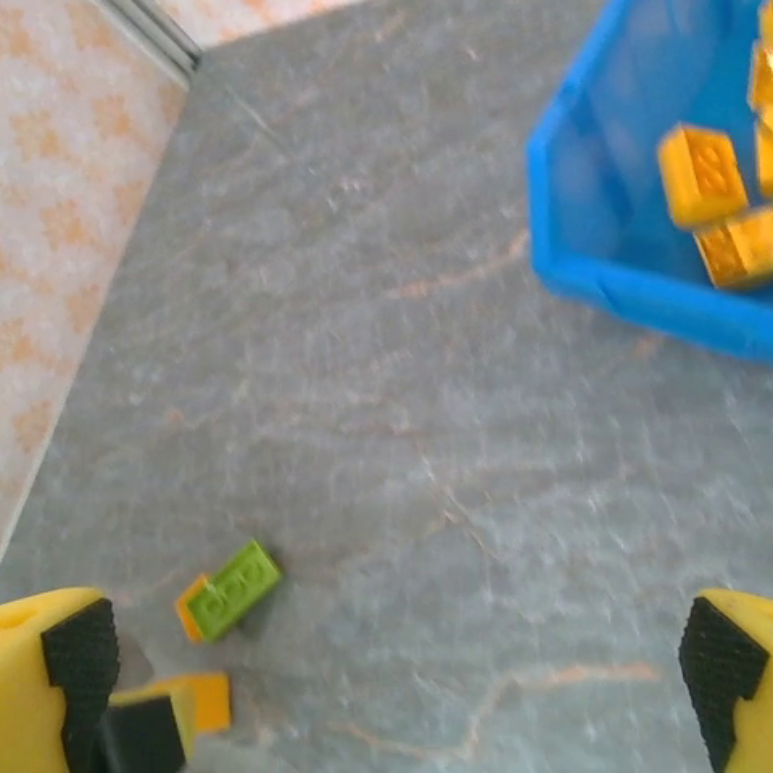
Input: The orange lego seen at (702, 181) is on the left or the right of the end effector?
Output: Right.
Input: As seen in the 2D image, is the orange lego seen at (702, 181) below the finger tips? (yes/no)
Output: No.
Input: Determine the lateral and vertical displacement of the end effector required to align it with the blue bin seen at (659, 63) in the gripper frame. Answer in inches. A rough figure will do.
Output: 6 inches to the right, 3 inches up.
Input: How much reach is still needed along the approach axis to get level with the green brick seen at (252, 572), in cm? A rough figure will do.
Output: 25 centimeters.
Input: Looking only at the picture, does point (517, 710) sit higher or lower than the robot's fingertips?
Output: Lower.
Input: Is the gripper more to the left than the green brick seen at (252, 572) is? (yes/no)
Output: No.
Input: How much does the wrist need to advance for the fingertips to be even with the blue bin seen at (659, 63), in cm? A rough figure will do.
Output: 30 centimeters.
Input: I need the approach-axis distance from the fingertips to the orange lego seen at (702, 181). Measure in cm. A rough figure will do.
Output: 27 centimeters.
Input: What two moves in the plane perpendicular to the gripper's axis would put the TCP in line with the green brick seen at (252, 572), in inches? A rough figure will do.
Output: 4 inches to the left, 9 inches down.
